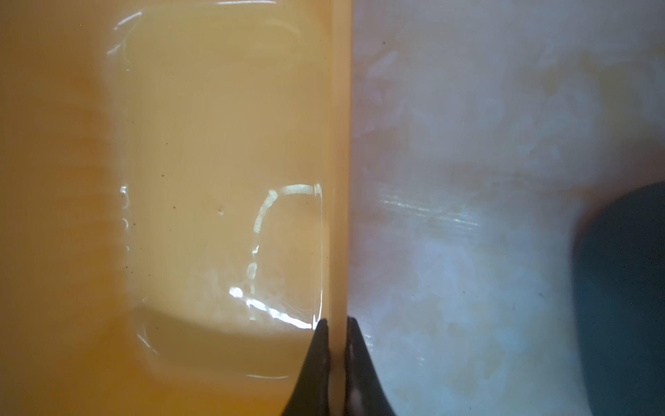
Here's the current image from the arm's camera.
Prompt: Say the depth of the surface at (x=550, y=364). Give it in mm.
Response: 133 mm.

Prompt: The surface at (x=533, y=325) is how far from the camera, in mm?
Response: 132 mm.

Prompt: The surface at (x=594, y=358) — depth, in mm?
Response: 128 mm.

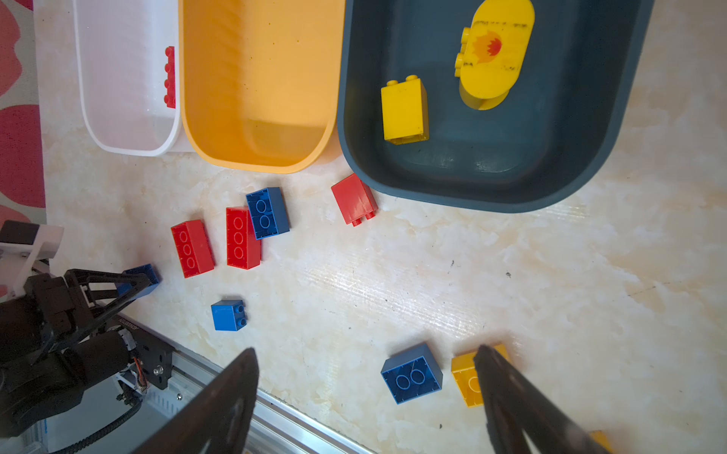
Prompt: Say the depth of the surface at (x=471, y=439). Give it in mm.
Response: 244 mm.

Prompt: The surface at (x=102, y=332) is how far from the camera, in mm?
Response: 428 mm.

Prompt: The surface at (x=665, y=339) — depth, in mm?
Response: 186 mm.

